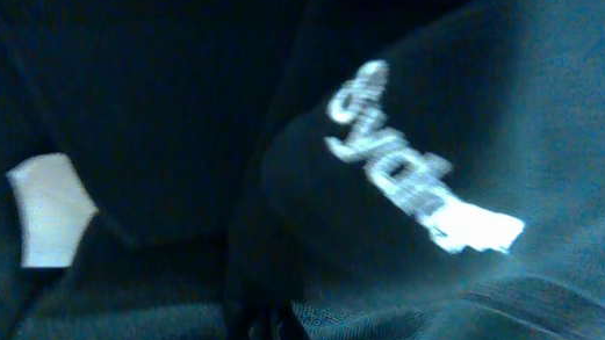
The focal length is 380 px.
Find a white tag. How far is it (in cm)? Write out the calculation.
Location: (58, 210)
Edges: (19, 216), (93, 205)
Apparent span = sqrt((93 - 19)**2 + (216 - 205)**2) = 75 px
Actual span ~ 1.6 cm
Distance from the camera = focal length * actual span / apparent span = 380 * 1.6 / 75 = 8.1 cm
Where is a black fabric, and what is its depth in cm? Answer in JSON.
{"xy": [246, 197], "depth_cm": 9.2}
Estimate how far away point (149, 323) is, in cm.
9.4
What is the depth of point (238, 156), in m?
0.087
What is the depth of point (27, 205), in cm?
8.2
